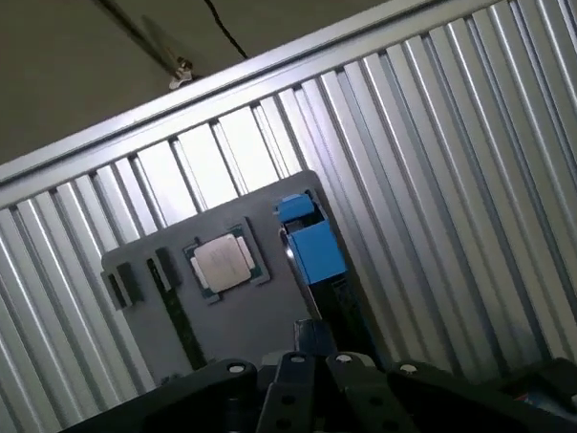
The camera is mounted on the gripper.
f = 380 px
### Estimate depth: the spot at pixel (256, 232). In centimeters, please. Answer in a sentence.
The scene depth at the spot at pixel (256, 232) is 32.4 cm.

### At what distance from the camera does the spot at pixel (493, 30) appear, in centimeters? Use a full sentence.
The distance from the camera to the spot at pixel (493, 30) comes out to 32.8 cm.

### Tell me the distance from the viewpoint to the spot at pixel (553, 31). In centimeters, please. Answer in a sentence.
The distance from the camera to the spot at pixel (553, 31) is 32.9 cm.

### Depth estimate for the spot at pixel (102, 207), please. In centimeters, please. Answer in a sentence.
The spot at pixel (102, 207) lies at roughly 33.2 cm from the camera.

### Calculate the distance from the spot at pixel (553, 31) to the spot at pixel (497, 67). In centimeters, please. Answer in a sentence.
A string stretched from the spot at pixel (553, 31) to the spot at pixel (497, 67) would measure 5.7 cm.

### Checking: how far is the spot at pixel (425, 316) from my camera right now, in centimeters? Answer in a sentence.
The spot at pixel (425, 316) is at a depth of 33.7 cm.

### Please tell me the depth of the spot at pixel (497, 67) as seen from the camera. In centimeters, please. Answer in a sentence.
The camera sees the spot at pixel (497, 67) at a depth of 32.9 cm.

